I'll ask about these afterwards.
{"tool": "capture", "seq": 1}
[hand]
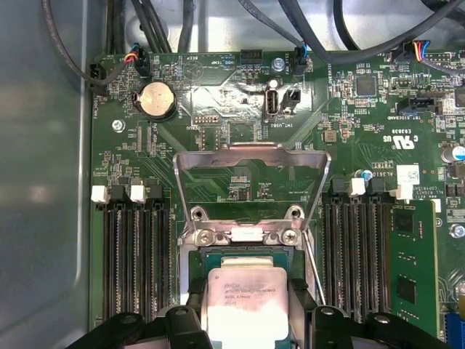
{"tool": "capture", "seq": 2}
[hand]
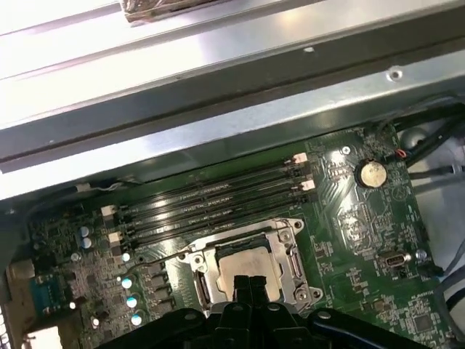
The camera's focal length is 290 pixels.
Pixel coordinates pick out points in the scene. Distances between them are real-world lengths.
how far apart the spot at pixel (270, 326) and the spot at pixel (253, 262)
approx. 4.7 inches
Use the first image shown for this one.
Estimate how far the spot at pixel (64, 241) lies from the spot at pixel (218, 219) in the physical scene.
approx. 3.2 inches
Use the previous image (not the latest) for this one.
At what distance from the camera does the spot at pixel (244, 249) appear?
approx. 6.2 inches
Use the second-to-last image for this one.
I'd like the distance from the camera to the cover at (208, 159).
approx. 4.4 inches
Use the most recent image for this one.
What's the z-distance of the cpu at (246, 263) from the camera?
approx. 8.5 inches
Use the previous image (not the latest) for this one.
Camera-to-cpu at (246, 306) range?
approx. 6.0 inches
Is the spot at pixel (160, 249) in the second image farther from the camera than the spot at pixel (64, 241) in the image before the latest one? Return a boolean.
true
